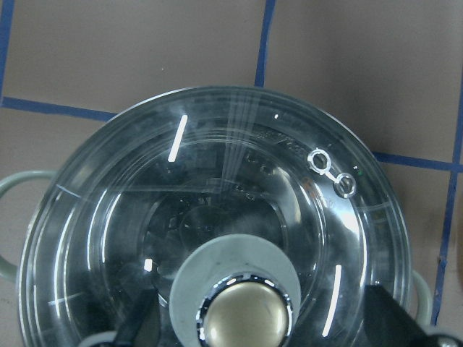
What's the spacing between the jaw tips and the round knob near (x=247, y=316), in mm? about 15 mm
